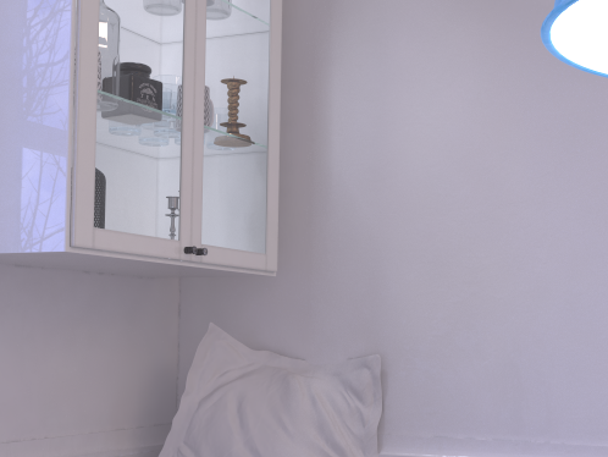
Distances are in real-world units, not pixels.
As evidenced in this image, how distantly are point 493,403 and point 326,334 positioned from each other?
1.65 feet

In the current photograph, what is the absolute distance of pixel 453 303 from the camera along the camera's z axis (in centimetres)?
275

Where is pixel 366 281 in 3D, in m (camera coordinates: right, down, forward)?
(0.17, 0.14, 2.87)

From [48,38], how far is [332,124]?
0.96 m

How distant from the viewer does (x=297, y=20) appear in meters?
3.05

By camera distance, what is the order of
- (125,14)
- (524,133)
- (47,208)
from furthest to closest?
(524,133)
(125,14)
(47,208)

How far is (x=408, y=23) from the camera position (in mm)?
2884

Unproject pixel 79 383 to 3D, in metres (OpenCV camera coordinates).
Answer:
(-0.56, 0.39, 2.75)

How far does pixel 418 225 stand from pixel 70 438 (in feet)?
3.37

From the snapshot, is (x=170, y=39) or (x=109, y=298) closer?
(x=170, y=39)

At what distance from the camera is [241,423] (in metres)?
2.79

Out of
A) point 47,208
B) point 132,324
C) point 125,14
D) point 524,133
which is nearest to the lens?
point 47,208

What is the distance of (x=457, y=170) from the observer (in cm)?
278

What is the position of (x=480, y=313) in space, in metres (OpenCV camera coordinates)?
(0.45, 0.21, 2.71)

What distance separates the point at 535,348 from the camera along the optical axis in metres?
2.63

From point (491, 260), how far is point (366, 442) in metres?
0.57

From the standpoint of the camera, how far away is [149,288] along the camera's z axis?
9.90ft

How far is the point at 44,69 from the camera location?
2.20m

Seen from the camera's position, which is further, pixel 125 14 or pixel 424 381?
pixel 424 381

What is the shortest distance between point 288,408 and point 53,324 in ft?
2.05

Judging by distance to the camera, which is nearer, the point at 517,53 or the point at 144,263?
the point at 144,263

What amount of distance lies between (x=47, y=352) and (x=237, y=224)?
551 mm

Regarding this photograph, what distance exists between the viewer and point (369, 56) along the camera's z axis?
293cm
